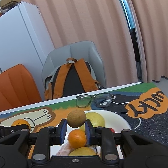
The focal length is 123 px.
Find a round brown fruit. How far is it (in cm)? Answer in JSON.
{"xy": [76, 118], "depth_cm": 12.6}
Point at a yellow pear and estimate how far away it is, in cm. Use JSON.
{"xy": [96, 119], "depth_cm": 26.3}
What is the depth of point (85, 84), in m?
0.688
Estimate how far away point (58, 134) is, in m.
0.096
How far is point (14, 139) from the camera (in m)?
0.078
